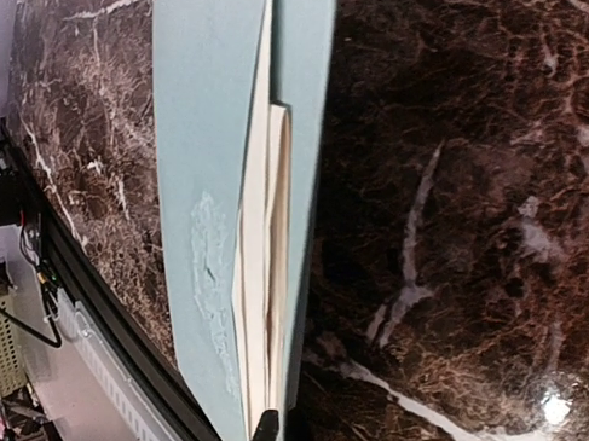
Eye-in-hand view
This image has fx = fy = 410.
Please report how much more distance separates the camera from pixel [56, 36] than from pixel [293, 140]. roughly 229 millimetres
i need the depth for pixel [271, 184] roughly 96 millimetres
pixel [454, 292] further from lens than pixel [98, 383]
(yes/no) no
